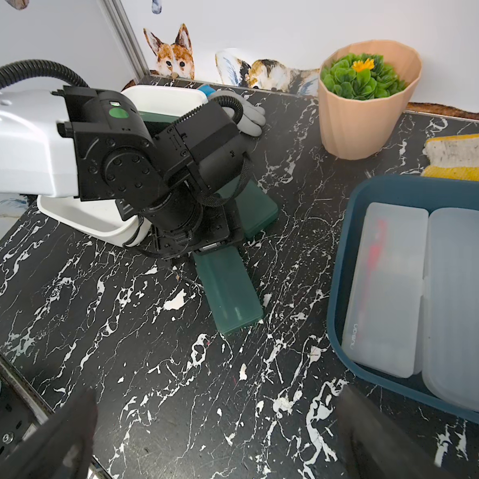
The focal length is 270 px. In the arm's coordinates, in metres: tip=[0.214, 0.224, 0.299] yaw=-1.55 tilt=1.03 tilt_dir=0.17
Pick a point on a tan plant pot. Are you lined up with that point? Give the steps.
Tan plant pot: pixel (356, 123)
Spot straight below the gripper: (277, 417)
Gap right in the picture ≈ 0.161 m
Gap up in the picture ≈ 0.351 m
Picture right, in the arm's axes = (cos(yaw), sin(yaw)) = (cos(-1.55), sin(-1.55)) = (0.021, -1.000)
Picture up, in the arm's axes = (-sin(yaw), cos(yaw)) = (1.000, 0.021)
Move = gap right × picture right + gap up × picture up = 0.161 × (0.021, -1.000) + 0.351 × (1.000, 0.021) = (0.354, -0.154) m
Goal = tip + move = (0.214, 0.224) + (0.354, -0.154) = (0.568, 0.070) m
Length of the move = √(0.354² + (-0.154)²) = 0.386 m
Lined up (within 0.02 m)? 0.386 ≥ 0.02, so no
